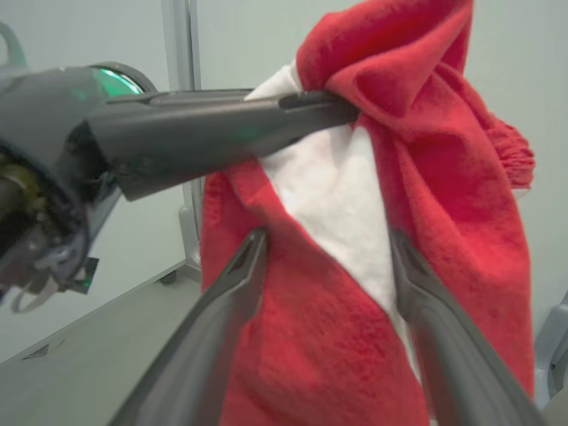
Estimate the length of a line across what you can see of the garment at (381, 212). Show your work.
Physical size: about 11.4 cm
Opposite edges: (203, 212), (517, 212)
Apparent size = 517 - 203 = 314 px
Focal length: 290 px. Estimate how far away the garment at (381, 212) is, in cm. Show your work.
Depth = focal length * physical size / apparent size = 290 * 11.4 / 314 = 10.5 cm
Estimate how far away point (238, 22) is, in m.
0.65
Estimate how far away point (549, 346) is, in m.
0.57
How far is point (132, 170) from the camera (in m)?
0.08
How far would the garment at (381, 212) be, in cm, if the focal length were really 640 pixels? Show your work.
Depth = focal length * physical size / apparent size = 640 * 11.4 / 314 = 23.2 cm
